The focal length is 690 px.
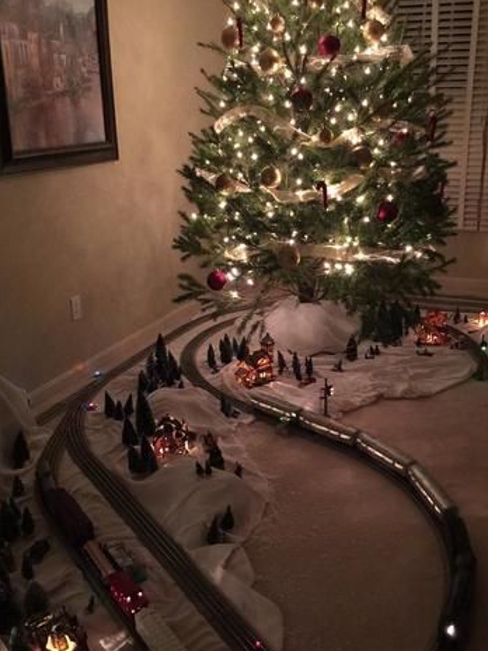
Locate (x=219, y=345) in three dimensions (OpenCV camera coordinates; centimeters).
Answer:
(-14, 12, 394)

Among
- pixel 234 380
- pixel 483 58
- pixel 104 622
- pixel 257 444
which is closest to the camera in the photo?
pixel 104 622

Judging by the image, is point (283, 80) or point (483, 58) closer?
point (283, 80)

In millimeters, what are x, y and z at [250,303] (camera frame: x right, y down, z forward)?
(41, -138, 4424)

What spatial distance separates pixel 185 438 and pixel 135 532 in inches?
22.3

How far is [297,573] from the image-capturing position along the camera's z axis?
219 cm

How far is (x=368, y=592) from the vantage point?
2088 mm

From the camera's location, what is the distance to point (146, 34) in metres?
4.12

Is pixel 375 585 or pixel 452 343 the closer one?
pixel 375 585

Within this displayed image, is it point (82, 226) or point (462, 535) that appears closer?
point (462, 535)

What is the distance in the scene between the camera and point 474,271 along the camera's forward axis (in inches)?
202

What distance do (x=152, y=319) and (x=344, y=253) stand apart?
5.12 feet

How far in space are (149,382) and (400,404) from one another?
1.25 meters

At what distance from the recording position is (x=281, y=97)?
3.48 metres

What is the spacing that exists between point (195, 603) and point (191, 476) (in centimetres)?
61

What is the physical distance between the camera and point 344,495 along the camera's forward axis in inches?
102

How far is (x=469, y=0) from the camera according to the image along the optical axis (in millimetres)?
4597

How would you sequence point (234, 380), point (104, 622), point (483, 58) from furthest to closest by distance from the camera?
point (483, 58)
point (234, 380)
point (104, 622)

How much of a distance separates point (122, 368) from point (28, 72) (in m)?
1.57

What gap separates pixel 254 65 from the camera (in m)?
3.49

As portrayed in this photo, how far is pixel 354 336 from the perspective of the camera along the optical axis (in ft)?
12.9

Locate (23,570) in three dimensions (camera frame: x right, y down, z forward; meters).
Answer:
(-0.69, 0.77, 2.18)

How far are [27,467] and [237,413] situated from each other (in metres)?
0.97
